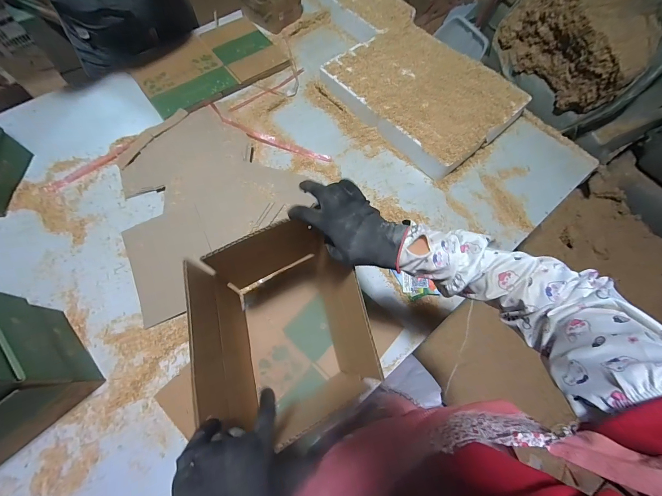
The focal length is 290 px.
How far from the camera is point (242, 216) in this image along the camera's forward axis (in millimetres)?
684

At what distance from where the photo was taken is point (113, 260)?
66.8 cm

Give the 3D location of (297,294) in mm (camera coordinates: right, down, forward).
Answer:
(-73, 101, 633)

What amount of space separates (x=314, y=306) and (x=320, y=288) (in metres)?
0.040

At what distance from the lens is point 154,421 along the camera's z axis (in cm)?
54.8

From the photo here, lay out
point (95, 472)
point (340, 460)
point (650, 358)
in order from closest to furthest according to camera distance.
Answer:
point (650, 358) < point (340, 460) < point (95, 472)

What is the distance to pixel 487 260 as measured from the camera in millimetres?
314

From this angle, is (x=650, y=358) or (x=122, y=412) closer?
(x=650, y=358)

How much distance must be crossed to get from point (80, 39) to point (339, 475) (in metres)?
1.375

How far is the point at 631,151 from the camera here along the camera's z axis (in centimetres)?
148.9

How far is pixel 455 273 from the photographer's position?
12.36 inches

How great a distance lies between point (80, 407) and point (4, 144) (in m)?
0.676

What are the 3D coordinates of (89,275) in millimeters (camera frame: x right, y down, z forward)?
(-547, 63, 656)

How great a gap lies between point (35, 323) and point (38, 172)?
493 mm

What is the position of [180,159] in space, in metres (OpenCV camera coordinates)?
(-0.390, -0.230, 0.750)

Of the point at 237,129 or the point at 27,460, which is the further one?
the point at 237,129

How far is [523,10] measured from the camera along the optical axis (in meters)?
1.386

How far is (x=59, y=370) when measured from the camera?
0.476 m

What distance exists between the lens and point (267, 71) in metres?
0.921

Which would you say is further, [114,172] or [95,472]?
[114,172]

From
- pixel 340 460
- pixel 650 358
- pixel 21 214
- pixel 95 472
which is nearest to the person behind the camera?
pixel 650 358

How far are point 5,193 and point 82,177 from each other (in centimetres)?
17.2

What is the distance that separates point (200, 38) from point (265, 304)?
94.7 centimetres
